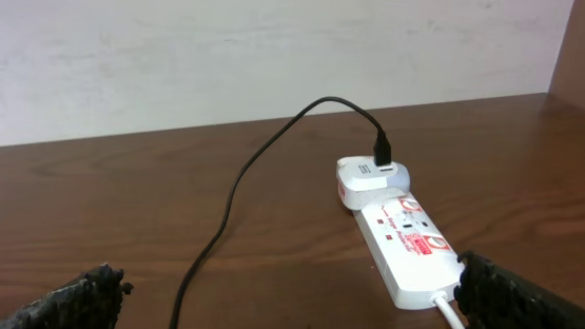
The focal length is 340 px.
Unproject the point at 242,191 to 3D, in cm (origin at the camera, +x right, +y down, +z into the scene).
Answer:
(-6.2, 3.4, 42.7)

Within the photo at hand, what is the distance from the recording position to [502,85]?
0.65m

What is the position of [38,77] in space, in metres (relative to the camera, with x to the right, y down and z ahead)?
(-0.410, -0.141, 0.535)

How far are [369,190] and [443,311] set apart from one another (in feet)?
0.40

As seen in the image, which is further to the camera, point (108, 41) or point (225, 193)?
point (108, 41)

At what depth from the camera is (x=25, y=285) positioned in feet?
1.03

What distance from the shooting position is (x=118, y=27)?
516 mm

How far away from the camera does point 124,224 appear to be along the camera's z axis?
38.4cm

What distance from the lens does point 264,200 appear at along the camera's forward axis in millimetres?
407

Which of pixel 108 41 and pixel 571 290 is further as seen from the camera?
pixel 108 41

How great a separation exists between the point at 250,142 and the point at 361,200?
0.822ft

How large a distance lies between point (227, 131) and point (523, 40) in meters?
0.54

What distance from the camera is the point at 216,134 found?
577 mm

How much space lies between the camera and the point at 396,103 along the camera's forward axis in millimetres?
643

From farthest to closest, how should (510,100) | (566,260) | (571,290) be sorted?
(510,100), (566,260), (571,290)

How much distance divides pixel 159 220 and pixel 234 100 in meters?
0.28

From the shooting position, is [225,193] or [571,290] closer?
[571,290]

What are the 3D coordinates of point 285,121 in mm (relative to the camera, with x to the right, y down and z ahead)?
(-13, -75, 605)

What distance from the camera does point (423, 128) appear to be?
1.804 feet

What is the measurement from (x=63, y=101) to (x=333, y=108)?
1.521ft

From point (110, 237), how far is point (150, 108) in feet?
0.94

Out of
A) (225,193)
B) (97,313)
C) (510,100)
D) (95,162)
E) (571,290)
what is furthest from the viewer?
(510,100)

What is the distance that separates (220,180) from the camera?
0.45m
